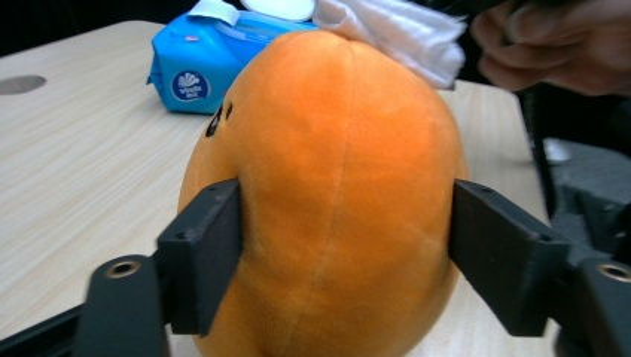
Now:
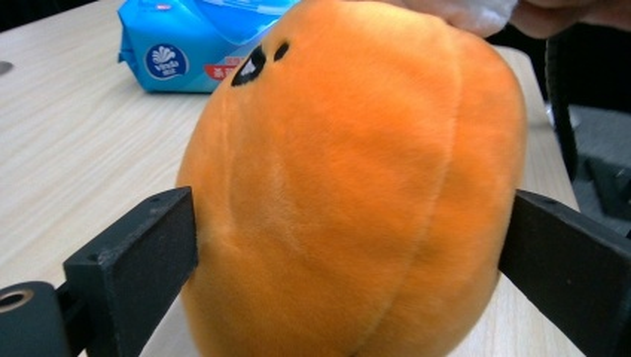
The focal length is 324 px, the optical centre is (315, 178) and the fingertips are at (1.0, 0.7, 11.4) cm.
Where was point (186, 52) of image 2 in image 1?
[209, 79]
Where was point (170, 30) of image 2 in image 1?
[197, 59]
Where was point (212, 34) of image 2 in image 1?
[233, 65]
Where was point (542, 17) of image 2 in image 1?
[510, 74]
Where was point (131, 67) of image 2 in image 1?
[158, 89]
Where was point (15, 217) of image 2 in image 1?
[53, 219]
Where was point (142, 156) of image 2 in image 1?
[165, 170]
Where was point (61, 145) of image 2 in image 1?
[92, 155]
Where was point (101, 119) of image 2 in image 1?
[128, 134]
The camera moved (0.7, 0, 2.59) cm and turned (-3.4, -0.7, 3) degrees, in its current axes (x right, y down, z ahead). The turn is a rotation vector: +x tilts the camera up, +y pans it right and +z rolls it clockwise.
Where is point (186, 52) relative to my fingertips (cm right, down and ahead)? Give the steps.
In image 1: (209, 79)
Lens distortion: small
Corrected for the turn = (209, 79) rotated by (3.4, 0.7, -3) degrees = (206, 64)
Shift in x = 206 − 186 = 20 px
Pixels from centre = 206 − 315 = -109 px
Depth = (focal length × move right − pixels from centre × move ahead) / shift = (324 × 0.7 − (-109) × 2.59) / 20 = (226.8 − (-282.31)) / 20 = 509.11 / 20 = 25.5 cm
Right of the camera ≈ -10.2 cm
Down from the camera ≈ -10.0 cm
Offset = (right, down, depth) − fingertips = (-10.2, -10.0, 25.5) − (1.0, 0.7, 11.4) = (-11.2, -10.7, 14.1) cm
Between the fingers? no
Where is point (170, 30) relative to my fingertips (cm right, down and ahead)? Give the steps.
In image 1: (197, 59)
Lens distortion: small
Corrected for the turn = (197, 59) rotated by (3.4, 0.7, -3) degrees = (192, 44)
Shift in x = 192 − 170 = 22 px
Pixels from centre = 192 − 315 = -123 px
Depth = (focal length × move right − pixels from centre × move ahead) / shift = (324 × 0.7 − (-123) × 2.59) / 22 = (226.8 − (-318.57)) / 22 = 545.37 / 22 = 24.8 cm
Right of the camera ≈ -11.2 cm
Down from the camera ≈ -11.5 cm
Offset = (right, down, depth) − fingertips = (-11.2, -11.5, 24.8) − (1.0, 0.7, 11.4) = (-12.2, -12.2, 13.4) cm
Between the fingers? no
